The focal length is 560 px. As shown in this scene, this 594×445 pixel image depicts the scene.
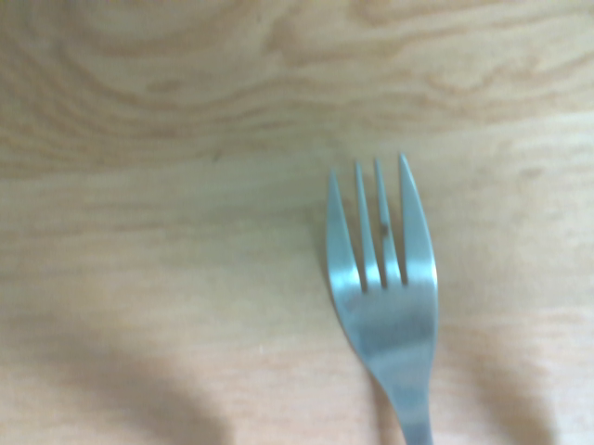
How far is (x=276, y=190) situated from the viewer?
15.0cm

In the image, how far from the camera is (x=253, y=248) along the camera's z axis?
0.495ft

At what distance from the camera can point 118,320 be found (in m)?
0.152

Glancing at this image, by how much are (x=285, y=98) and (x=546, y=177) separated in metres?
0.071

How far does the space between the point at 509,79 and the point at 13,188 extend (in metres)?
0.135

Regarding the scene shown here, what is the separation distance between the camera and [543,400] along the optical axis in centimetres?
14.9

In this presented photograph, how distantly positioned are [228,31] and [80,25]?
40mm

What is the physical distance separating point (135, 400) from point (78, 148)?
2.73 inches

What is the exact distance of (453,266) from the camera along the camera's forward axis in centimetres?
14.9

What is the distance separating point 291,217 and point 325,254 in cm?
1.3

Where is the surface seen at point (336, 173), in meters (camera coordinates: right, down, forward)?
(0.010, -0.012, 0.150)

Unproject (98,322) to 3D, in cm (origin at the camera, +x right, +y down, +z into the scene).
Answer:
(-5.3, 2.8, 15.2)

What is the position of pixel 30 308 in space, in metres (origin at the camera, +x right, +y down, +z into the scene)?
(-0.072, 0.024, 0.153)

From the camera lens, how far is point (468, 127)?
0.488 feet

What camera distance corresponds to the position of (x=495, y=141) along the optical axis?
5.84 inches

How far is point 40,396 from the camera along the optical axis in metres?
0.153

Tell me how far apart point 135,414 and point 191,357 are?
0.070ft

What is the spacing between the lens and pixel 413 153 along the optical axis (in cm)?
14.9
